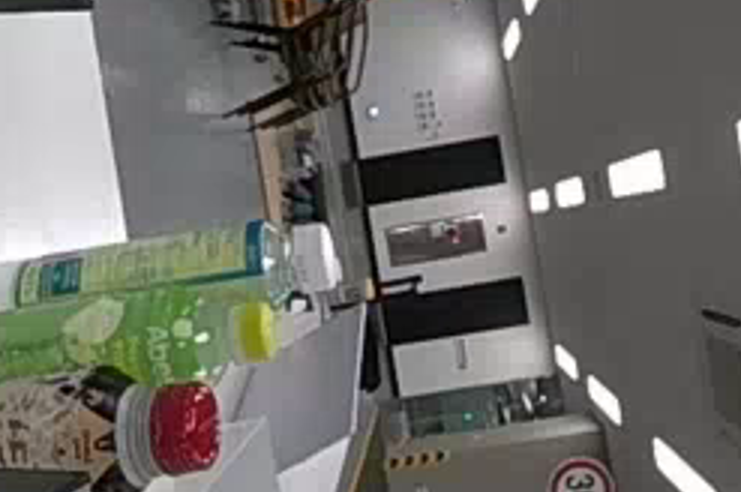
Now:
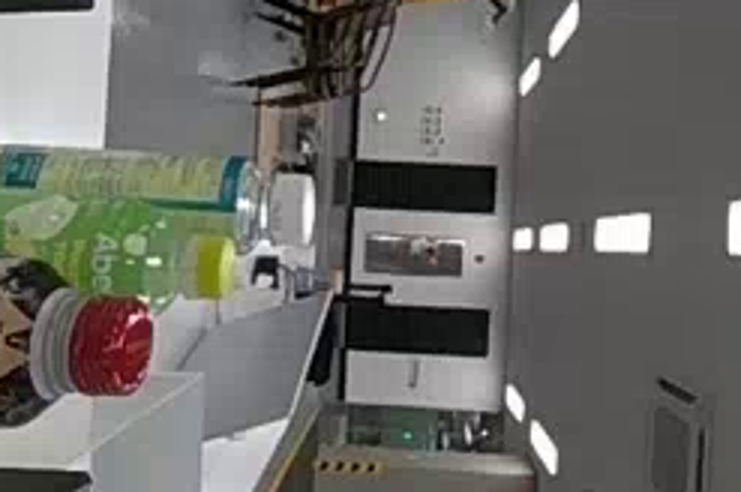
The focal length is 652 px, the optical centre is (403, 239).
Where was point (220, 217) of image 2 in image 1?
[251, 282]
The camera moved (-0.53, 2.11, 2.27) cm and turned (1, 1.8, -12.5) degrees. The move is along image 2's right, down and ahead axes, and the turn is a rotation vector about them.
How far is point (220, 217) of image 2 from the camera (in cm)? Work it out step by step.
Same point in image 1: (251, 282)
Lens distortion: small
Corrected for the turn = (251, 282) rotated by (-1, -1.8, 12.5) degrees = (222, 257)
Parallax in y = 257 - 217 = 40 px
Pixels from centre = 257 - 239 = 18 px
Depth = (focal length · move down - pixels from centre · move ahead) / parallax = (652 · 2.11 - 18 · 2.27) / 40 = (1375.72 - 40.86) / 40 = 1334.86 / 40 = 33.4 cm
